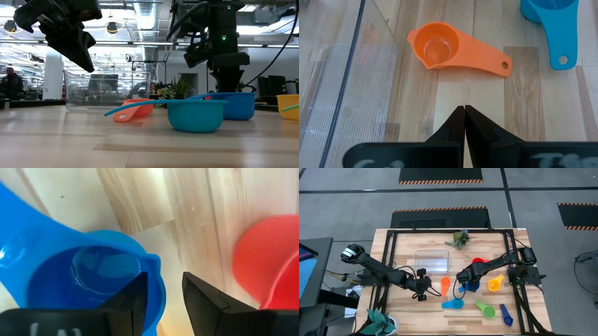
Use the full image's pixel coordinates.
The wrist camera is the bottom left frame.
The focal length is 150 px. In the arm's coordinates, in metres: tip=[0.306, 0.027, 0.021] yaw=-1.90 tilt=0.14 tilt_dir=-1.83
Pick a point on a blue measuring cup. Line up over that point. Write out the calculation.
Blue measuring cup: at (89, 280)
Spot straight below the gripper: (159, 263)
Offset right in the picture ≈ -0.059 m
Offset up in the picture ≈ -0.006 m
Picture right, in the arm's axes = (cos(yaw), sin(yaw)) = (cos(-1.90), sin(-1.90)) = (-0.323, -0.946)
Picture up, in the arm's axes = (-sin(yaw), cos(yaw)) = (0.946, -0.323)
Move = offset right × picture right + offset up × picture up = -0.059 × (-0.323, -0.946) + (-0.006) × (0.946, -0.323) = (0.013, 0.058) m
Target = tip + move = (0.306, 0.027) + (0.013, 0.058) = (0.319, 0.085) m
Length of the move = √(0.013² + 0.058²) = 0.059 m
Lined up already (within 0.02 m)? 0.059 ≥ 0.02, so no
